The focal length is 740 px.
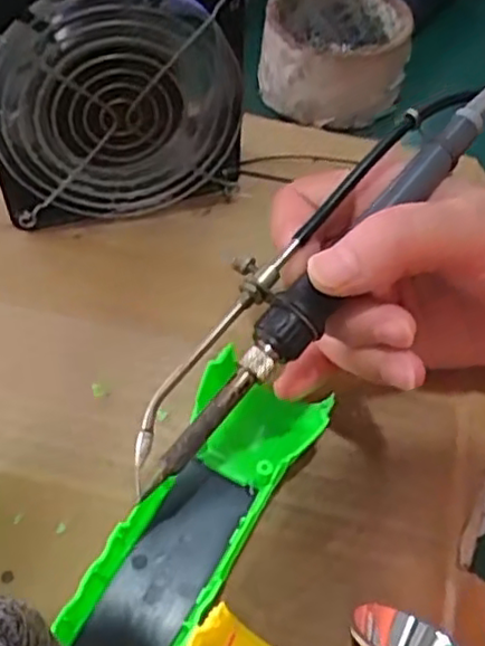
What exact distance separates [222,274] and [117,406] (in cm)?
9.1

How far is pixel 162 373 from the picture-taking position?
1.078ft

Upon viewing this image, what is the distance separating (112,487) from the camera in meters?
0.293

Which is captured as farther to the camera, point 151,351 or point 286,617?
point 151,351

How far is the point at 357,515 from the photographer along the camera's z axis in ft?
0.951

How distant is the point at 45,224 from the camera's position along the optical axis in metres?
0.377

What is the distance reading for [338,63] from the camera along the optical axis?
411 mm

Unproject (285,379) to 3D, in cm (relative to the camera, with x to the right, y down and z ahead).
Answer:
(1.6, 2.2, 28.2)

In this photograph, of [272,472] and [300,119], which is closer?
[272,472]

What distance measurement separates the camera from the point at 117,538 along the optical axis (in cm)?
26.0

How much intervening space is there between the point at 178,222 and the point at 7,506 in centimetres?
17.1

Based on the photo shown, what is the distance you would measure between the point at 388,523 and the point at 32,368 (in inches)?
6.62

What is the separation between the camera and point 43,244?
0.375m

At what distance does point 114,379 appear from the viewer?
325mm

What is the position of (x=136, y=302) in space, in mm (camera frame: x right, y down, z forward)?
(-51, -10, 359)

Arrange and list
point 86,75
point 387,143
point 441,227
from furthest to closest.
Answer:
point 86,75
point 387,143
point 441,227

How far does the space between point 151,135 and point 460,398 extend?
185mm

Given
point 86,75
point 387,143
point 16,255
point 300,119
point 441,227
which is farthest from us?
point 300,119

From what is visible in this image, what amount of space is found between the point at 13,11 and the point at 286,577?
243 millimetres

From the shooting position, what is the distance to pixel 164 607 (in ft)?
1.020

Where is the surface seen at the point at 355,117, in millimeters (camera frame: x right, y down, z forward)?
(65, -118, 438)

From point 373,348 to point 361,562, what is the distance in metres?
0.083

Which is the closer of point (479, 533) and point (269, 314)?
point (269, 314)
